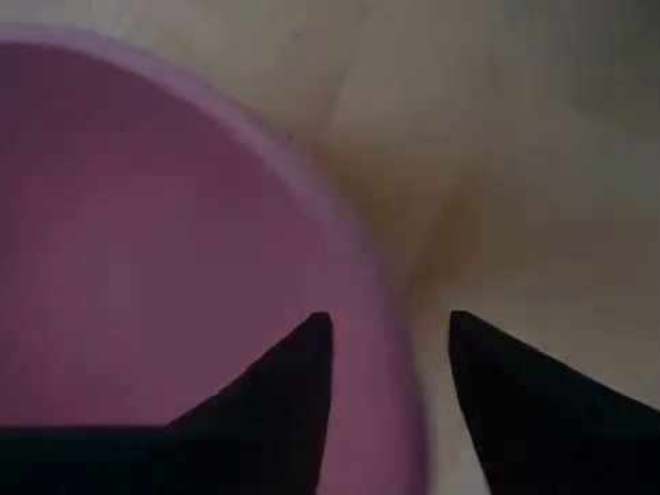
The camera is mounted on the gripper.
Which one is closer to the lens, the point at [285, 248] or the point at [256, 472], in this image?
The point at [256, 472].

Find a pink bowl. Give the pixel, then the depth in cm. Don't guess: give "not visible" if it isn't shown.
[117, 235], 14.7 cm

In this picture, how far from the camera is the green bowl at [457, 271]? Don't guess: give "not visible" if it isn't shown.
not visible

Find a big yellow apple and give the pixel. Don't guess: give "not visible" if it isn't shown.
not visible

